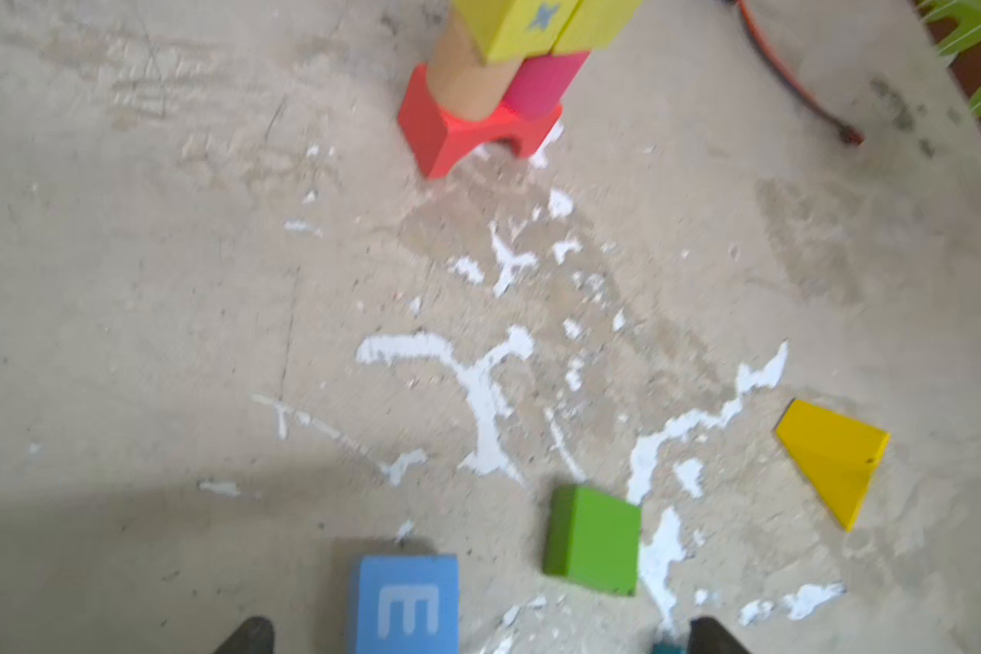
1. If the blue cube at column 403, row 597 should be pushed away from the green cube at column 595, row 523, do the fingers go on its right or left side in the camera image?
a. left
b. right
b. right
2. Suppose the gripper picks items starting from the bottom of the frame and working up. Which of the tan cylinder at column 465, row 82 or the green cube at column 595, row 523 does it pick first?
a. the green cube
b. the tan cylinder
a. the green cube
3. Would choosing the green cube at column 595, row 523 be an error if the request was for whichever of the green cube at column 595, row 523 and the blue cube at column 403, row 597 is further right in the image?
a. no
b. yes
a. no
